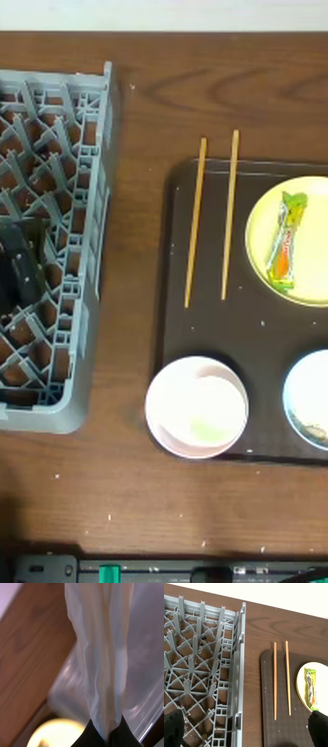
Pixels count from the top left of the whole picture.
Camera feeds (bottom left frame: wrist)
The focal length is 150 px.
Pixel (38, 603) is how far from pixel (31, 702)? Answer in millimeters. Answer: 223
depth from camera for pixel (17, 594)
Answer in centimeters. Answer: 37.2
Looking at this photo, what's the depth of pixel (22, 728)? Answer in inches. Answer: 13.9
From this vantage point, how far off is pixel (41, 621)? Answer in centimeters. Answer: 34.3
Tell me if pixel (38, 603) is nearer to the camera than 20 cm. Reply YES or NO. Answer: NO
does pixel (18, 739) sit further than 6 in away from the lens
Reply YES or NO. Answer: YES
